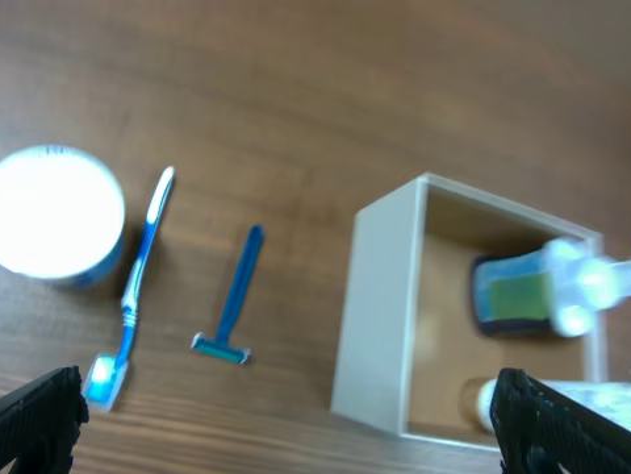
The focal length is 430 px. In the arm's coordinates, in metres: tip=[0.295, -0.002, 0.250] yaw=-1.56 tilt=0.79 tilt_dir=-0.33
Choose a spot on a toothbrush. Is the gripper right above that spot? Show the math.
Toothbrush: at (109, 368)
Spot straight below the gripper: (181, 367)
Gap right in the image ≈ -0.051 m
Gap up in the image ≈ 0.000 m
Image right, in the arm's axes = (cos(yaw), sin(yaw)) = (cos(-1.56), sin(-1.56)) = (0.011, -1.000)
Image up, in the arm's axes = (-sin(yaw), cos(yaw)) = (1.000, 0.011)
Move = gap right × image right + gap up × image up = -0.051 × (0.011, -1.000) + 0.000 × (1.000, 0.011) = (-0.001, 0.051) m
New position = tip + move = (0.295, -0.002) + (-0.001, 0.051) = (0.294, 0.049) m
Distance to move = √((-0.001)² + 0.051²) = 0.051 m
Lined up (within 0.02 m)? 0.051 ≥ 0.02, so no
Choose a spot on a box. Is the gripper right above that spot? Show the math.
Box: at (437, 228)
Spot straight below the gripper: (181, 367)
Gap right in the image ≈ 0.231 m
Gap up in the image ≈ 0.134 m
Image right, in the arm's axes = (cos(yaw), sin(yaw)) = (cos(-1.56), sin(-1.56)) = (0.011, -1.000)
Image up, in the arm's axes = (-sin(yaw), cos(yaw)) = (1.000, 0.011)
Move = gap right × image right + gap up × image up = 0.231 × (0.011, -1.000) + 0.134 × (1.000, 0.011) = (0.137, -0.230) m
New position = tip + move = (0.295, -0.002) + (0.137, -0.230) = (0.432, -0.232) m
Distance to move = √(0.137² + (-0.230)²) = 0.268 m
Lined up (within 0.02 m)? 0.268 ≥ 0.02, so no
